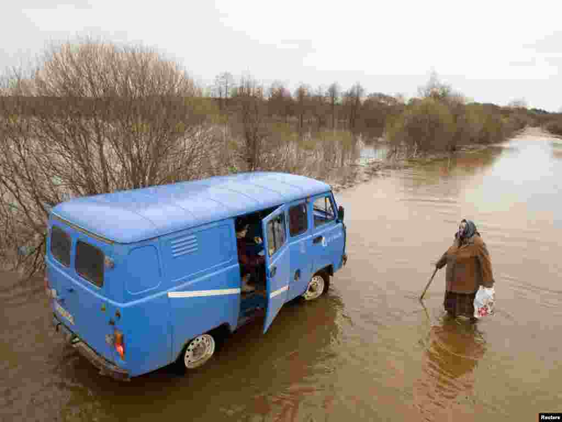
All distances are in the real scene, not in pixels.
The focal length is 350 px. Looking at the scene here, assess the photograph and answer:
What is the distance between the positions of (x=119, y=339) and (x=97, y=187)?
7.19 m

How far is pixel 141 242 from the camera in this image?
13.4ft

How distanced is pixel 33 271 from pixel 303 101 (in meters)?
48.4

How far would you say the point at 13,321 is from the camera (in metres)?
6.46

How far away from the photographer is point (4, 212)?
9.10 metres

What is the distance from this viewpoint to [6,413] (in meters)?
4.46

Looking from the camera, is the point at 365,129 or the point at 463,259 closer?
the point at 463,259

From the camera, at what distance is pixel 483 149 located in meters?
52.8

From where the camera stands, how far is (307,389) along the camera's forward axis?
16.7ft

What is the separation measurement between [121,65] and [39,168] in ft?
12.2

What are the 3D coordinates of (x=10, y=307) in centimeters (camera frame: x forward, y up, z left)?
(696, -190, 534)

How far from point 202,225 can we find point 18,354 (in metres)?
3.78

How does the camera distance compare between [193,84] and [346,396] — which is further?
[193,84]

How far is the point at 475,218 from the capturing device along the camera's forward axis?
14.8 metres

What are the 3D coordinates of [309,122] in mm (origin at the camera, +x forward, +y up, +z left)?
(42844, 10789, -3507)

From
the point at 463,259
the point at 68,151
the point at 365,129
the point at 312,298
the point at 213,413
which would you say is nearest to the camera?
the point at 213,413

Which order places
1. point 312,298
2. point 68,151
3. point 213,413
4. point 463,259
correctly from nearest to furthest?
point 213,413 → point 463,259 → point 312,298 → point 68,151

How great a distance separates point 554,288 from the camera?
858cm

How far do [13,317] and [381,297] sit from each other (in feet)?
24.2

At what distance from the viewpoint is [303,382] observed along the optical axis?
524 centimetres

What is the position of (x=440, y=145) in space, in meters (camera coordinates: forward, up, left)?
(42.81, 7.98, -19.46)

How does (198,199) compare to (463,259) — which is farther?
(463,259)

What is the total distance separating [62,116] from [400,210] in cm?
1320
